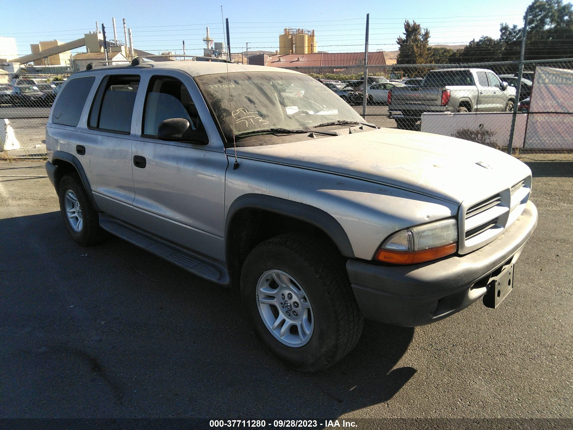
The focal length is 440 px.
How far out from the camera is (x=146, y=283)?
4.16 meters

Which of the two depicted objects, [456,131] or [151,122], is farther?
[456,131]

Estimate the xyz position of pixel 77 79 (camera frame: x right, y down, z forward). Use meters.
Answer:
(-2.37, -1.53, 4.97)

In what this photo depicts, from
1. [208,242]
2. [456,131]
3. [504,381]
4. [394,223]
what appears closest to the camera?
[394,223]

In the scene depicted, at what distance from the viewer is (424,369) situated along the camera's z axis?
2.85 meters

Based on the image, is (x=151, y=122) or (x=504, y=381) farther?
(x=151, y=122)

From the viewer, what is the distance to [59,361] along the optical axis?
9.75 ft

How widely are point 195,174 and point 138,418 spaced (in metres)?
1.66

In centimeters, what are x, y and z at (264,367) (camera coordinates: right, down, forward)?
(-14, 101, 290)

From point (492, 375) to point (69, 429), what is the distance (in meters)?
2.51

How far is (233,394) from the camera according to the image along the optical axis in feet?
8.64

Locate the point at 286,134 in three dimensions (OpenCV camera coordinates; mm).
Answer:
(-3, -615, 3359)

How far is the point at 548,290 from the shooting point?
12.5 ft

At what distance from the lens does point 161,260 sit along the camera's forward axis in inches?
184

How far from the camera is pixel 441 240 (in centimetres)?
234

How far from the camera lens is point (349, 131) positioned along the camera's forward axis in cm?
371

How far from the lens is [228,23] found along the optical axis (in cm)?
714

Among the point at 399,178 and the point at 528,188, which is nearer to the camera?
the point at 399,178

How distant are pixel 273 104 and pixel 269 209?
122 centimetres

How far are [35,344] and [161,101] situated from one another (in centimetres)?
212

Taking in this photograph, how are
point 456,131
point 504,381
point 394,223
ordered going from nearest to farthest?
point 394,223
point 504,381
point 456,131

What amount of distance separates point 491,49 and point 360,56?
1129cm

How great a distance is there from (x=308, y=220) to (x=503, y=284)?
1304mm
